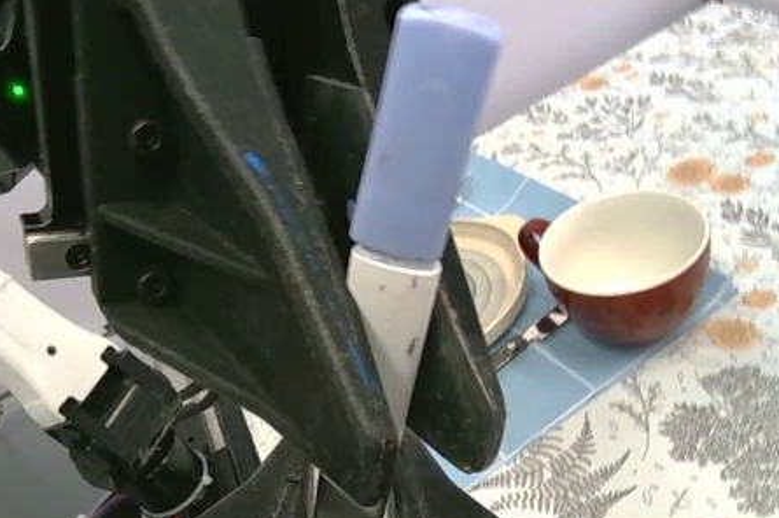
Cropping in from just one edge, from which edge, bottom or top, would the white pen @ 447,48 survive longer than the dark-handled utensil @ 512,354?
Bottom
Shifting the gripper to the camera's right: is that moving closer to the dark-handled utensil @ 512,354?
Yes
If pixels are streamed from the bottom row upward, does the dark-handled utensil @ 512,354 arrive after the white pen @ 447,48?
No
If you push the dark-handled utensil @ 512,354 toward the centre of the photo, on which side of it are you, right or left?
Right
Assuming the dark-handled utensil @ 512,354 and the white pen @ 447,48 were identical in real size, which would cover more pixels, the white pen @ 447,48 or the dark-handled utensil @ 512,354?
The white pen
